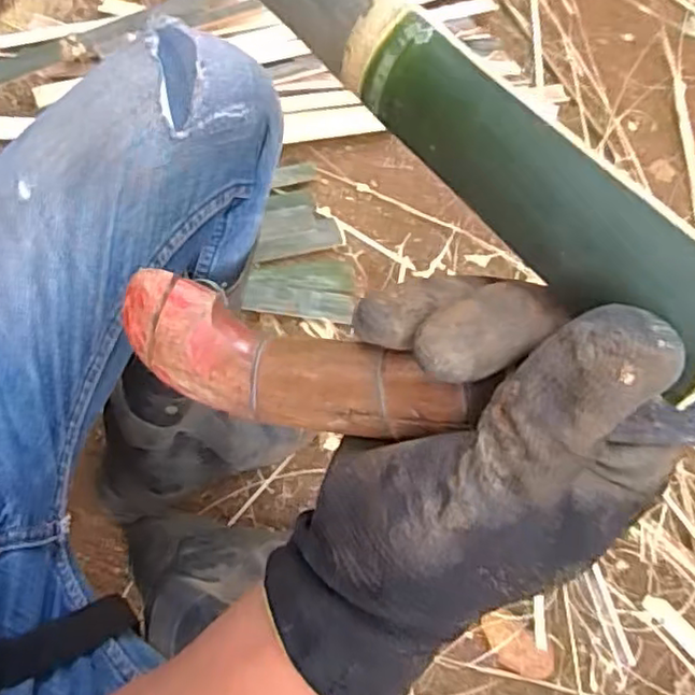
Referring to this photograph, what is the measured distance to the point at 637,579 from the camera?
817mm

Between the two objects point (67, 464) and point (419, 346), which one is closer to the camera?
point (419, 346)

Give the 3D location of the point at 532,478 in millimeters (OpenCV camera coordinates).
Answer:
(43, 31, 184)

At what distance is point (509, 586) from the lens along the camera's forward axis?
0.664 feet

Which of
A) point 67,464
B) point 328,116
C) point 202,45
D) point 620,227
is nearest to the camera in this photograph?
point 620,227

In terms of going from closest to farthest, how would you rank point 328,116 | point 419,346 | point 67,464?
point 419,346
point 67,464
point 328,116

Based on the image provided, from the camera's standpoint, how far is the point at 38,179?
14.98 inches

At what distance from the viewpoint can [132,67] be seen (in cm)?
37.8

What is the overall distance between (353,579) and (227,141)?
0.265 meters

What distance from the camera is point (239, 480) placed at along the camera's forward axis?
2.427 feet

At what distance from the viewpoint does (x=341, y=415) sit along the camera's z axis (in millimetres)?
225

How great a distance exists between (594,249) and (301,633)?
15.1cm

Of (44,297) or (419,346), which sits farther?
(44,297)

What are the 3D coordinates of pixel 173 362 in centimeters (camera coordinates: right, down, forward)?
(-6.4, 0.4, 23.8)

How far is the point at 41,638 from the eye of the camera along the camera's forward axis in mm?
369

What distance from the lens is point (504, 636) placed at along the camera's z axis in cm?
74.9

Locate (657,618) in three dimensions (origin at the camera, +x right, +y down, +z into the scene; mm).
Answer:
(313, 278, 809)

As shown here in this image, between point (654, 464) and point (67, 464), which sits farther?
point (67, 464)

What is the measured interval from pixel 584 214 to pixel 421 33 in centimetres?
7.1

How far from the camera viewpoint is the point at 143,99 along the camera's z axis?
1.224ft

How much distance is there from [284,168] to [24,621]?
66.0 cm

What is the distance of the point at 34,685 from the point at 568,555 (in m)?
0.312

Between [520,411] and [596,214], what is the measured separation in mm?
51
